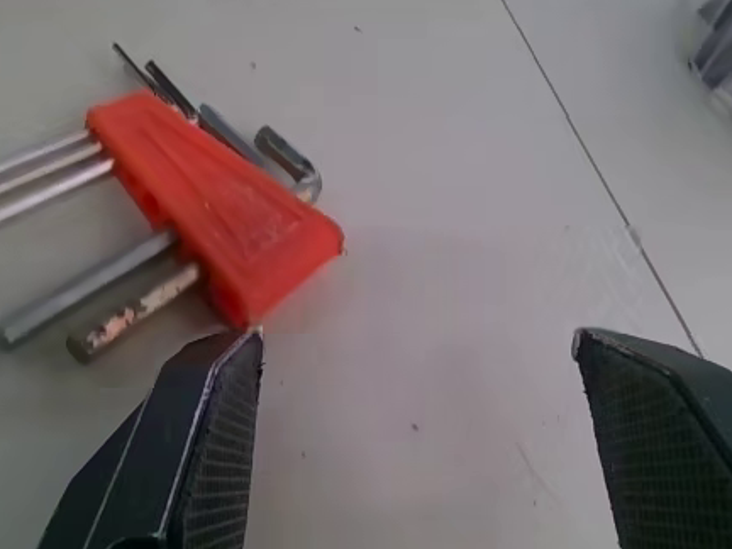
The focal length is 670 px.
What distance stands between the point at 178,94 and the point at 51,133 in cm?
3.0

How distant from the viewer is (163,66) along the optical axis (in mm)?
150

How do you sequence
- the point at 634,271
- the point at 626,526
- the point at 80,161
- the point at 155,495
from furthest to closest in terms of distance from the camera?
1. the point at 634,271
2. the point at 80,161
3. the point at 626,526
4. the point at 155,495

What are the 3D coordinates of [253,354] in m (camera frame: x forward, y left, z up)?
(0.089, 0.015, -0.011)

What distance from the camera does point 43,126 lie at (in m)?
0.130

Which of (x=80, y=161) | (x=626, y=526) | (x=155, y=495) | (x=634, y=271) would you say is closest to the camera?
(x=155, y=495)

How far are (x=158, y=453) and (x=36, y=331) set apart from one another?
0.179ft

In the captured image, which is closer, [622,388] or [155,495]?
[155,495]

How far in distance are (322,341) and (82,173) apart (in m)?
0.057

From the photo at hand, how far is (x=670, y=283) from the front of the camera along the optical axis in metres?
0.220

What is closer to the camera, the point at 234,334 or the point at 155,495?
the point at 155,495

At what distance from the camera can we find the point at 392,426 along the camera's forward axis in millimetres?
123

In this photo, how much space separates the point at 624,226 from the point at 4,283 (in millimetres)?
184

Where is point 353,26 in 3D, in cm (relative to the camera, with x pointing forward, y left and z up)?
(19.5, 0.4, 7.1)

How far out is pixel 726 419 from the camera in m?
0.070

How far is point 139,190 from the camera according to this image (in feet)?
0.414

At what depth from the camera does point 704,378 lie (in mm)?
76

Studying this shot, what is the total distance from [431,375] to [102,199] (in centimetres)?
7.4

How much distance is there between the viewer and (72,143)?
0.128 metres

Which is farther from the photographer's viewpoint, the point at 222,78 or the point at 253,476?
the point at 222,78

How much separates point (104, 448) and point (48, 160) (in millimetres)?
80

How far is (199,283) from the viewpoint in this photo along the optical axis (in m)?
0.124

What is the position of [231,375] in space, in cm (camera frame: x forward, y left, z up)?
(7.8, 1.6, -1.2)
